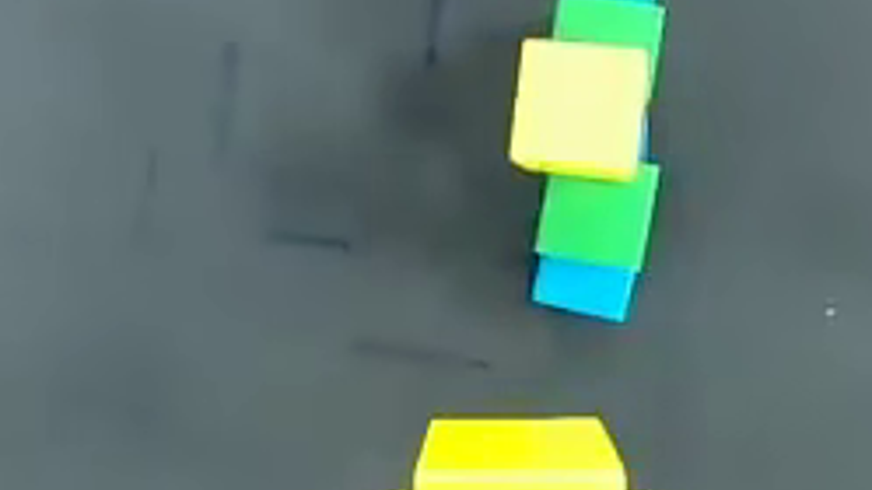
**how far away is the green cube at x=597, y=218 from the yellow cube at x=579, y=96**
Straight line: 40 mm.

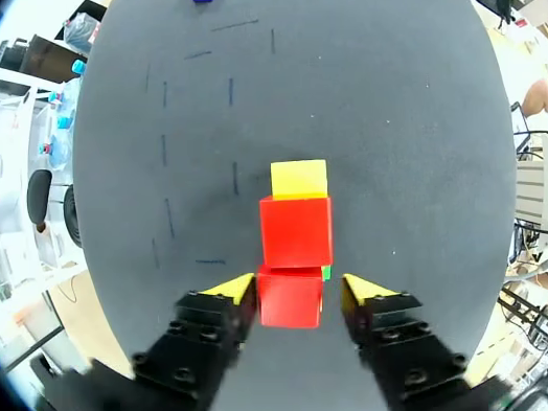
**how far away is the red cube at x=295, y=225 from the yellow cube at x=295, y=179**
Straight line: 35 mm.

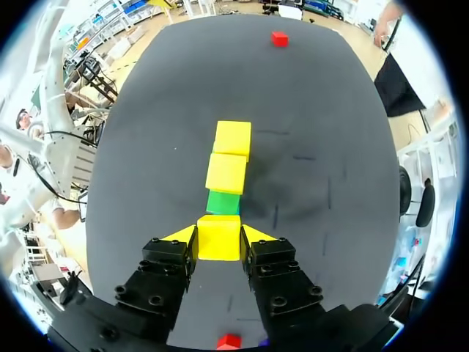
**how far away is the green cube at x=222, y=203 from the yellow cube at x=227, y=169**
Straight line: 41 mm.

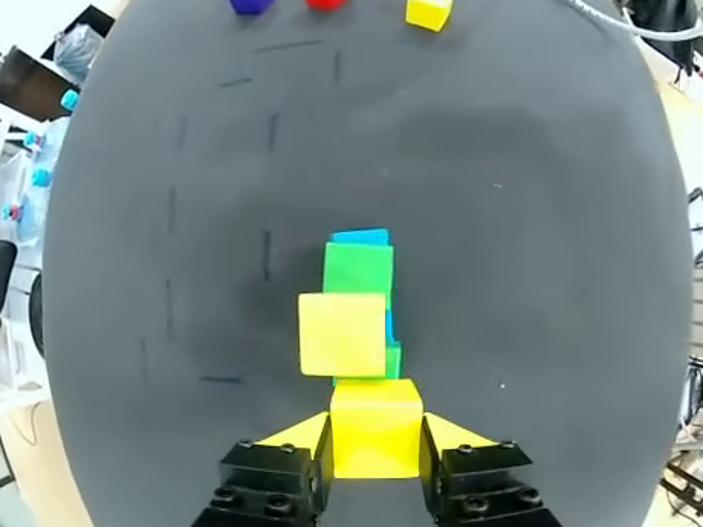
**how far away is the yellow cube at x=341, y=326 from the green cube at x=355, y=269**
Straight line: 37 mm.

